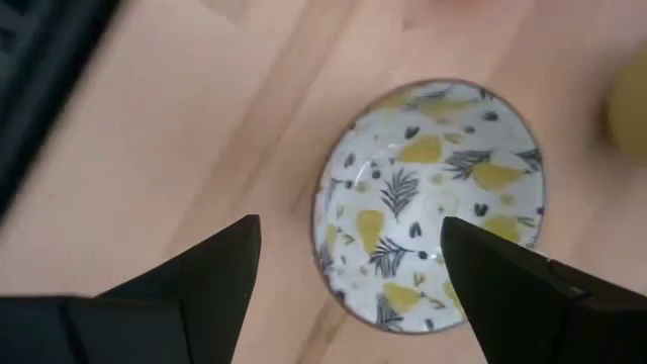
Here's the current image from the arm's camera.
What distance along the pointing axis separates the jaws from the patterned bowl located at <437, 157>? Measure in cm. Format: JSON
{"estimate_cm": 8.7}
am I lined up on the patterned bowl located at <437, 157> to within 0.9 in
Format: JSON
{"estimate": false}
